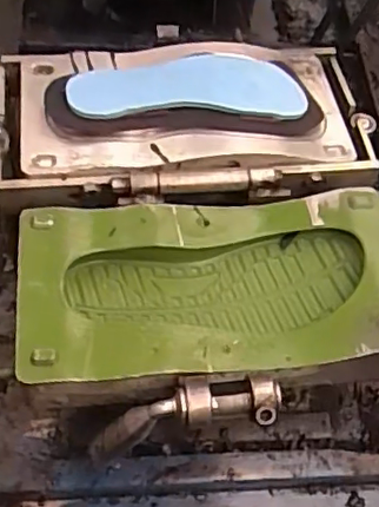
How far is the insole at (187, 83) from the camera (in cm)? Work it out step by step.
Edges: (65, 86), (301, 87)
Actual size ≈ 23.1 cm
Apparent size = √((301 − 65)² + (87 − 86)²) = 236 px
Focal length ≈ 680 px
Distance from the camera = focal length × actual size / apparent size = 680 × 23.1 / 236 = 66.6 cm
